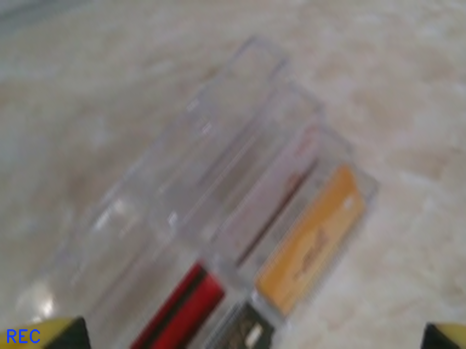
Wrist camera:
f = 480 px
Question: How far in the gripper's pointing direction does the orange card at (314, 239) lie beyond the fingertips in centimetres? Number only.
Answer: 15.9

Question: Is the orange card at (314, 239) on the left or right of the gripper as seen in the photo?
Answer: right

